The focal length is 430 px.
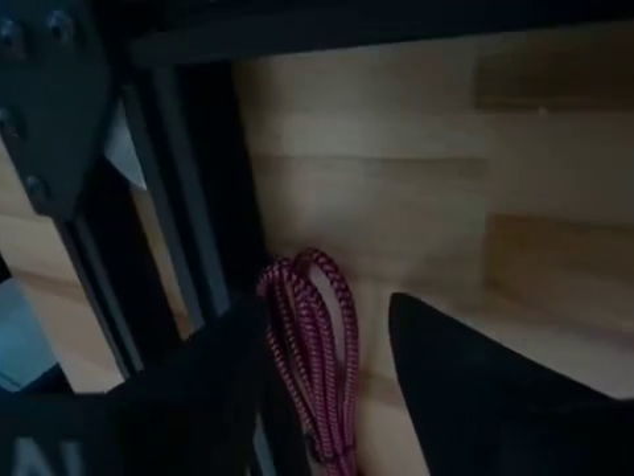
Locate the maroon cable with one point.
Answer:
[315, 347]

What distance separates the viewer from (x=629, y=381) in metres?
0.093

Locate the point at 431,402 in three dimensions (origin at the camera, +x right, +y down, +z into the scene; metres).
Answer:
(0.022, 0.032, 0.084)

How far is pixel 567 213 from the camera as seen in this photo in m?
0.083

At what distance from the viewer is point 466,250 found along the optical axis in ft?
0.316

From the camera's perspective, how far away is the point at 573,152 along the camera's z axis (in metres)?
0.078

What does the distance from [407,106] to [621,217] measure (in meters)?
0.044

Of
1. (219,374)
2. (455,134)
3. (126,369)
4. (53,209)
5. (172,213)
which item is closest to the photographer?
(219,374)

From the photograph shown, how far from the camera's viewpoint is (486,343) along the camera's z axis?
7.9 cm

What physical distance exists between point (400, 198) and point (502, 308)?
0.112 ft

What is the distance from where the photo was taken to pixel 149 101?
98 millimetres

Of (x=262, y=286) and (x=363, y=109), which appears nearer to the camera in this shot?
(x=363, y=109)

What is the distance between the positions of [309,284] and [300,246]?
1.3cm

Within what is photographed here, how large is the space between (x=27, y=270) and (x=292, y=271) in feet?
0.587

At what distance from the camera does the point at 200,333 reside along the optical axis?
0.079 metres

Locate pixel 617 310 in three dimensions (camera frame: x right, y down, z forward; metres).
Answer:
(0.060, 0.014, 0.087)

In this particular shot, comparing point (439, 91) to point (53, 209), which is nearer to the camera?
point (439, 91)

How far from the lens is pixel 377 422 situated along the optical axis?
0.459 ft
